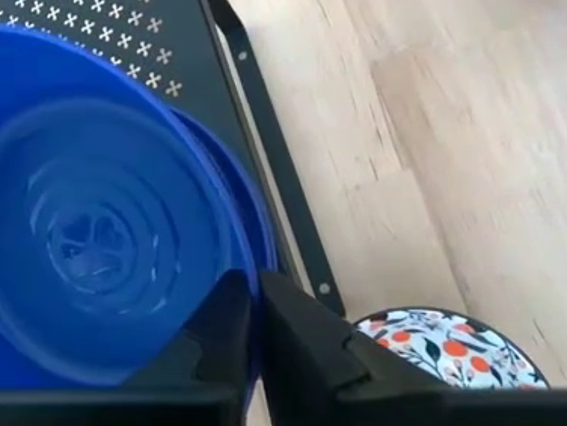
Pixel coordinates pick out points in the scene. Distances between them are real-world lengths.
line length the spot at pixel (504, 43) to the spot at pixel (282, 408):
29cm
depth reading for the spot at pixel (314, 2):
34cm
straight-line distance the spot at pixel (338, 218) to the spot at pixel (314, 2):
15cm
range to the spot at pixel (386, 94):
32cm
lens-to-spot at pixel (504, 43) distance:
31cm
